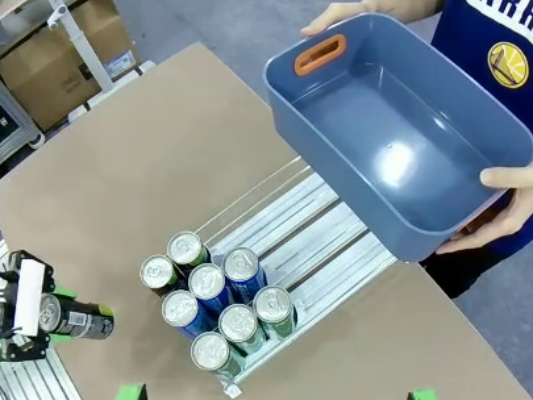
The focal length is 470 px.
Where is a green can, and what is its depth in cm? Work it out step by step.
Location: (274, 307)
Edges: (260, 319), (292, 304)
Apparent span = √((292 − 260)² + (319 − 304)²) = 35 px
True span ≈ 4.7 cm
Depth = focal length × true span / apparent span = 470 × 4.7 / 35 = 63.1 cm
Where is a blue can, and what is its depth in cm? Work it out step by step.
Location: (241, 267)
Edges: (230, 283), (260, 264)
Apparent span = √((260 − 230)² + (283 − 264)²) = 36 px
True span ≈ 4.9 cm
Depth = focal length × true span / apparent span = 470 × 4.9 / 36 = 64.0 cm
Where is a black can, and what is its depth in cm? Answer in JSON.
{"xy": [66, 317], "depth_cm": 57.6}
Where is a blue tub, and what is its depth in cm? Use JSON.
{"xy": [399, 130], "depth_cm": 58.4}
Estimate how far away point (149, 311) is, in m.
0.798
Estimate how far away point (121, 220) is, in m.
0.865
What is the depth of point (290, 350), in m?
0.748
